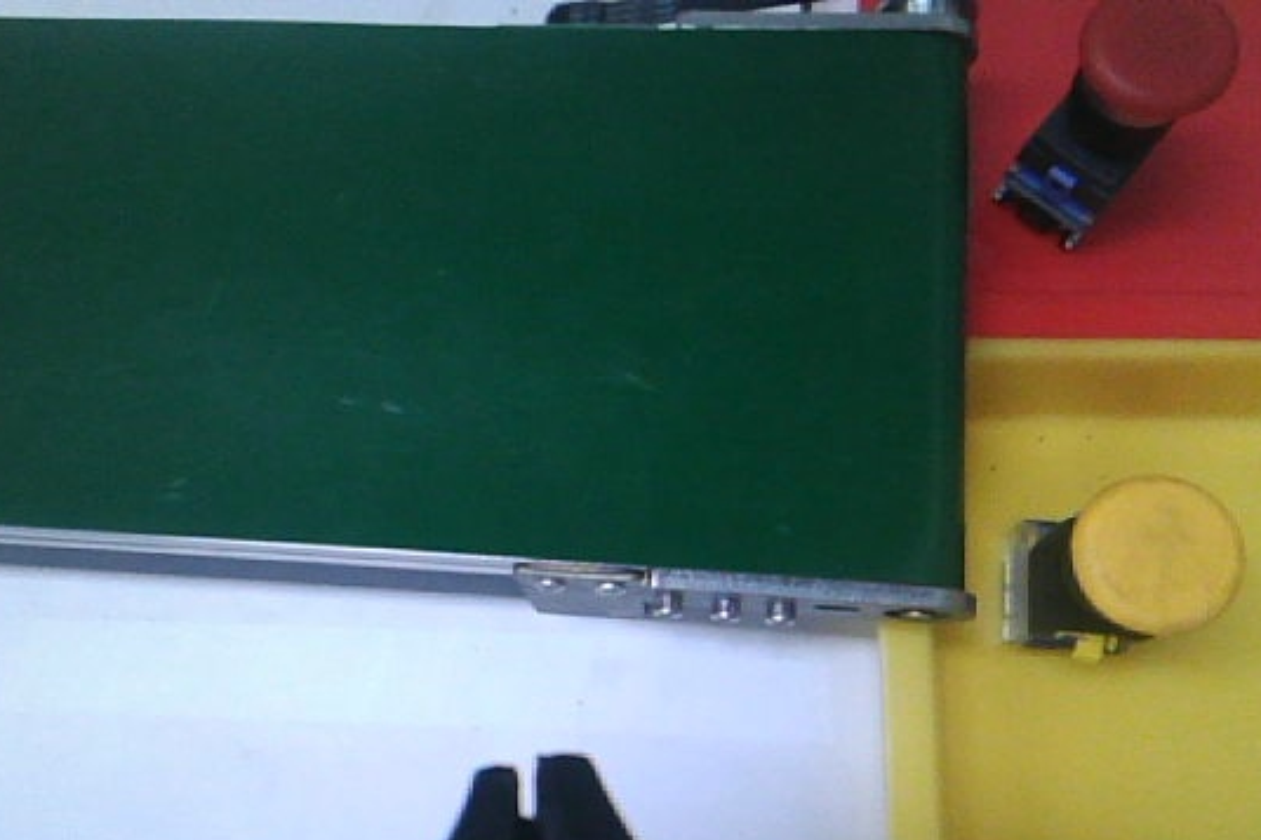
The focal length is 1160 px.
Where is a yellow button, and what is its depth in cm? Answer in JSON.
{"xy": [1156, 547], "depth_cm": 27.0}
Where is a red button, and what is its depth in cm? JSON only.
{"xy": [1156, 57], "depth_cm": 29.2}
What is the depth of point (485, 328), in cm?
30.5
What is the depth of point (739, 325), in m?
0.299
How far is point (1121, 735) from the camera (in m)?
0.335
